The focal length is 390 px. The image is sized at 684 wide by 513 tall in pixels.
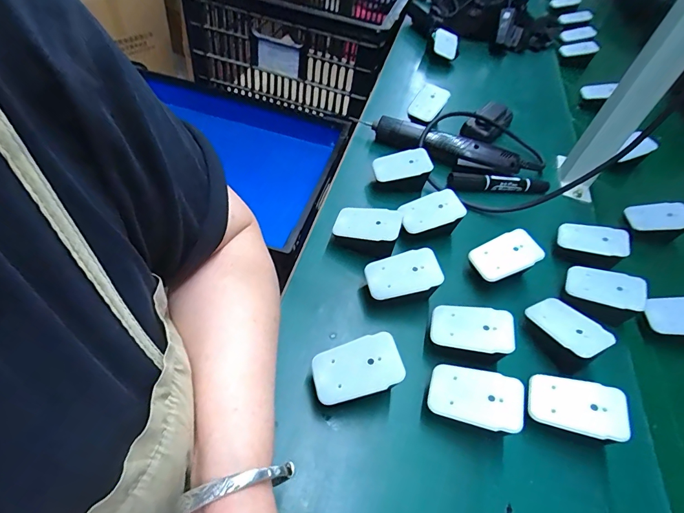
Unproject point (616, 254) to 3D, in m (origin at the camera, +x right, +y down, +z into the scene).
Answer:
(0.294, -0.002, 0.419)

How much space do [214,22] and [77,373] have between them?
934 millimetres

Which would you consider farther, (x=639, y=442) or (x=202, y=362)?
(x=639, y=442)

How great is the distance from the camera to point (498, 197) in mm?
510

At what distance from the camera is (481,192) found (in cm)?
51.3

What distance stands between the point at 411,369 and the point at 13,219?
296mm

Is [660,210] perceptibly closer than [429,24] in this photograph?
Yes

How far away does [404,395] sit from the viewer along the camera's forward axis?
33.5cm

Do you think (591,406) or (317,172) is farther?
(317,172)

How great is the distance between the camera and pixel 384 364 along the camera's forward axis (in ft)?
1.006

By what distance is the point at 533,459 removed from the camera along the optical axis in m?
0.307

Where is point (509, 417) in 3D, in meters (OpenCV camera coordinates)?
(0.125, 0.120, 0.292)

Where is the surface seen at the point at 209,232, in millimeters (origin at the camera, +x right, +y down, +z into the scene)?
(-89, -16, 265)

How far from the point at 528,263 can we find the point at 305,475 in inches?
11.42

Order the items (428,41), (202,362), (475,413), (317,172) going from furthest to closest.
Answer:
(317,172), (428,41), (475,413), (202,362)

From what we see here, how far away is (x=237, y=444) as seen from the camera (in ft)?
0.691

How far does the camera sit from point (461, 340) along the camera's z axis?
1.123 feet

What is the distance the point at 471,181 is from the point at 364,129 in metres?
0.168

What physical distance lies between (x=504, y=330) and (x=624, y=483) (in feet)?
0.470

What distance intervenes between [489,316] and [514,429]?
0.096m

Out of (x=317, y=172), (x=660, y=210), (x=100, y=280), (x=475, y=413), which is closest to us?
(x=100, y=280)

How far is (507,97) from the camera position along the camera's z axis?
714 mm

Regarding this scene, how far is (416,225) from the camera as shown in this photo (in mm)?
431
